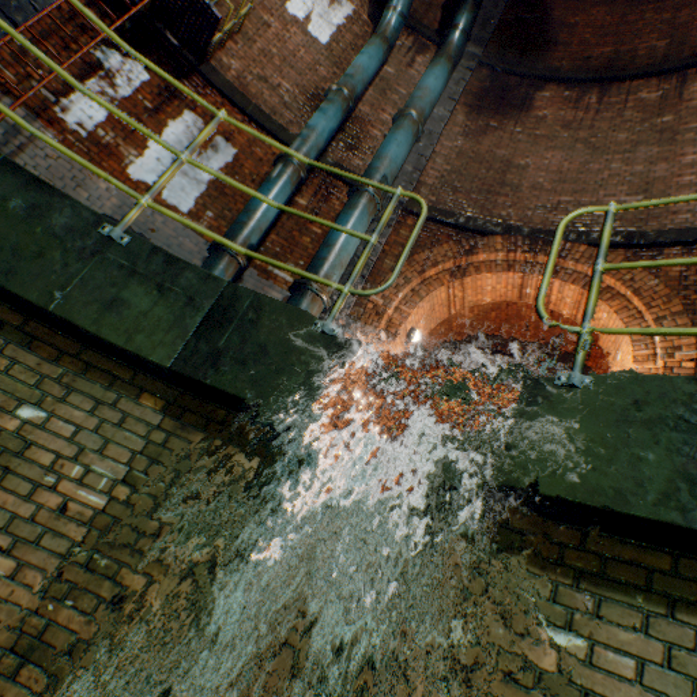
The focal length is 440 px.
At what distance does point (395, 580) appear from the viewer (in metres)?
2.16

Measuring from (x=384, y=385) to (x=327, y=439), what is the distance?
13.7 ft

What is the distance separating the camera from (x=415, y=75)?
983 cm

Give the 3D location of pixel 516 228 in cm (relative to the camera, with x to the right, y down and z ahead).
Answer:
(292, -205, 755)

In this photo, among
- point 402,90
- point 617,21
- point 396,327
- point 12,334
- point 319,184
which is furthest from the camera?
point 617,21

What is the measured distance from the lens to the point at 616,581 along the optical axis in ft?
5.91

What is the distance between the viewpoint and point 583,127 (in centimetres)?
885

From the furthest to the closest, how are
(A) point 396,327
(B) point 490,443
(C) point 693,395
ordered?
(B) point 490,443 > (A) point 396,327 > (C) point 693,395

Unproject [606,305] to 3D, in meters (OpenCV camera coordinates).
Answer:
(3.81, -0.61, 6.29)

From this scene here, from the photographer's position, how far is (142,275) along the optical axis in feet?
9.17

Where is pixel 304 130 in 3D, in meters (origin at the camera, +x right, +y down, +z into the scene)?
(-0.71, -3.61, 7.61)

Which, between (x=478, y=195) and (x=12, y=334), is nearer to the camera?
(x=12, y=334)

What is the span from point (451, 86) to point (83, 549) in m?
10.4

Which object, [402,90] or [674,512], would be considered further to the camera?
[402,90]

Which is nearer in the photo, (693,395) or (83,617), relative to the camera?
(693,395)

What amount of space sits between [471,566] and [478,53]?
11.4 metres

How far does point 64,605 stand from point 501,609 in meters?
2.23

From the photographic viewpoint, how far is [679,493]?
5.30 ft

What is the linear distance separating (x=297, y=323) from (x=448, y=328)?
277 inches

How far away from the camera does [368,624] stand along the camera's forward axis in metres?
2.08

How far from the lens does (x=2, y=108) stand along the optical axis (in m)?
2.79

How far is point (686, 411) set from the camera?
179 centimetres

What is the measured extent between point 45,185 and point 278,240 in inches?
182
